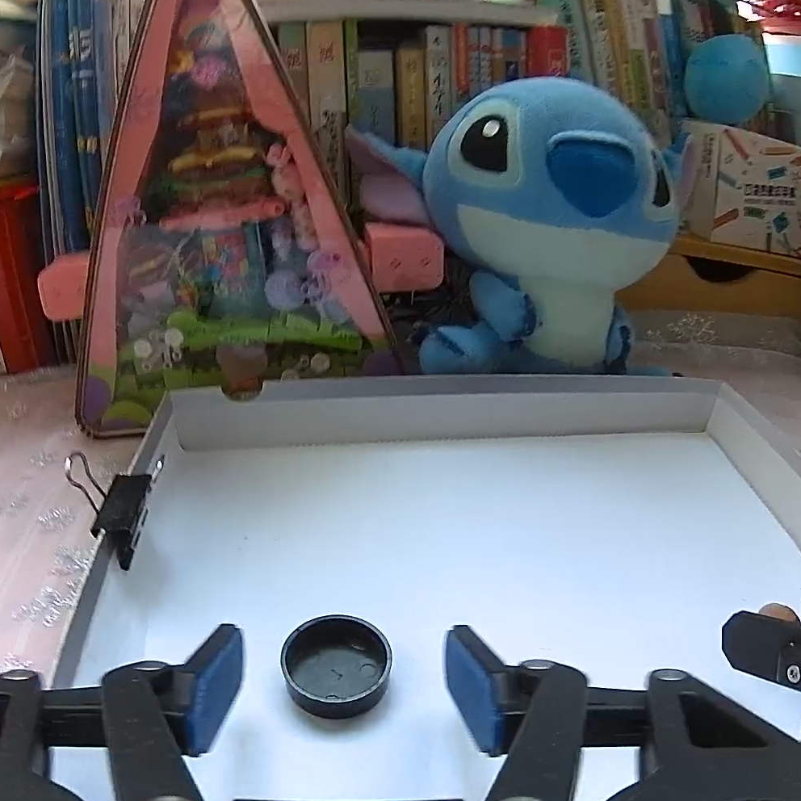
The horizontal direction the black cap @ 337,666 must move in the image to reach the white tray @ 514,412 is right.
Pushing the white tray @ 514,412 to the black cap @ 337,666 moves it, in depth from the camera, closer
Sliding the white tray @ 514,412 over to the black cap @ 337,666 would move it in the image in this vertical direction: down.
